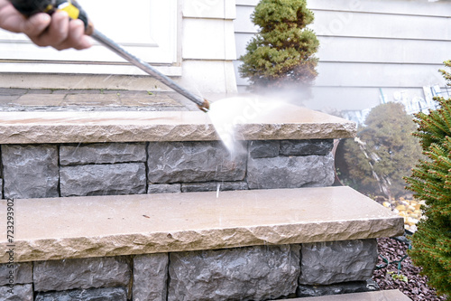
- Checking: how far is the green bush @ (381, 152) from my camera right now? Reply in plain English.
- Seen from the camera, the green bush @ (381, 152) lies at a depth of 2.61 m.
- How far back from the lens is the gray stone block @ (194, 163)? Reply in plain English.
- From the look of it, the gray stone block @ (194, 163) is 1.74 m from the camera.
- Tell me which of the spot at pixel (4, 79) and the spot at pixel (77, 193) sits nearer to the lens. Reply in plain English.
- The spot at pixel (4, 79) and the spot at pixel (77, 193) differ in depth, and the closer of them is the spot at pixel (77, 193).
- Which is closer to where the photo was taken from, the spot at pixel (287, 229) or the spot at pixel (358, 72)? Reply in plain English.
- Between the spot at pixel (287, 229) and the spot at pixel (358, 72), the lens is nearest to the spot at pixel (287, 229).
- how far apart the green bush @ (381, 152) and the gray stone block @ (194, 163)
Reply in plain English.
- The actual distance between the green bush @ (381, 152) and the gray stone block @ (194, 163) is close to 1.15 m.
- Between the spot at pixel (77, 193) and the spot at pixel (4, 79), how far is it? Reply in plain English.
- In the real scene, the spot at pixel (4, 79) and the spot at pixel (77, 193) are separated by 0.89 m, point to point.
